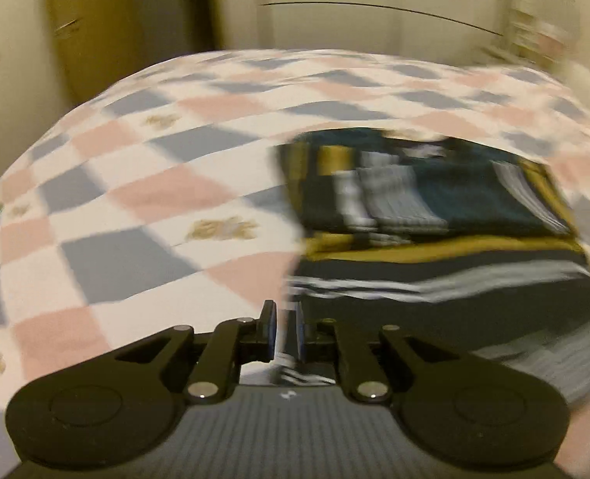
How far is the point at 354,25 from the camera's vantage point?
1.535 m

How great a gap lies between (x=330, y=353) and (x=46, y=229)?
1.582 feet

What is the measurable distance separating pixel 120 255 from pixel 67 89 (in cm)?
194.4

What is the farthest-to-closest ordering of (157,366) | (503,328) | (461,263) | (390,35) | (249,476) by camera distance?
(390,35)
(461,263)
(503,328)
(157,366)
(249,476)

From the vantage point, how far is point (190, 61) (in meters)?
0.960

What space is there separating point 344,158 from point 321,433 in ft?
1.181

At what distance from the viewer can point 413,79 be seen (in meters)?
0.709

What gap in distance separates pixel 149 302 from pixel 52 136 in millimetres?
724

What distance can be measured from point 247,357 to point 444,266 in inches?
9.35

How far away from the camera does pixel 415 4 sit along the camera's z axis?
1.328 m

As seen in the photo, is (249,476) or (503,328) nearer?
(249,476)

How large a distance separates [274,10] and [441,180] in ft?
6.293

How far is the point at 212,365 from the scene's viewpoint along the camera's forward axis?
0.071 m

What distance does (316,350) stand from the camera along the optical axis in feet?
0.316

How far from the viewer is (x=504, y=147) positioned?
0.453 meters

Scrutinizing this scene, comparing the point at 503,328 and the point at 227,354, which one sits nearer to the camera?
the point at 227,354

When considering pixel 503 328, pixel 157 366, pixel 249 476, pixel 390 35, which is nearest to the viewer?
pixel 249 476

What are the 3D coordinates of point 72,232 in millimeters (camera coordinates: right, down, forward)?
(-326, -10, 331)

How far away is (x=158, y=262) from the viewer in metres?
0.289

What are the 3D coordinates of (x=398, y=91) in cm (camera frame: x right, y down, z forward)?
(26.0, -36.9, 62.2)

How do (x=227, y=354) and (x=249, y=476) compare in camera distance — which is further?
(x=227, y=354)

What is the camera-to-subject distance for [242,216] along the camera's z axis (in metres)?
0.338

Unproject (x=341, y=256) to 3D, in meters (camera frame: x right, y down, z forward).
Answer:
(0.046, 0.017, 0.282)
